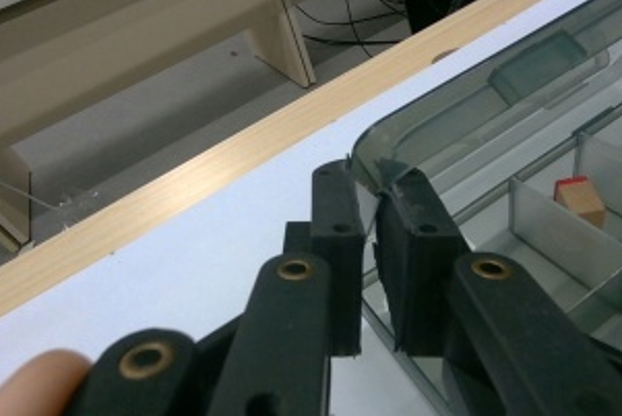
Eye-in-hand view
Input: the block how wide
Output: I'd say 2.2 cm.
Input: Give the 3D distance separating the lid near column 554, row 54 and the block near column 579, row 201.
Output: They're about 12.0 cm apart.
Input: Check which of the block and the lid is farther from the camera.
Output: The block, it's more distant.
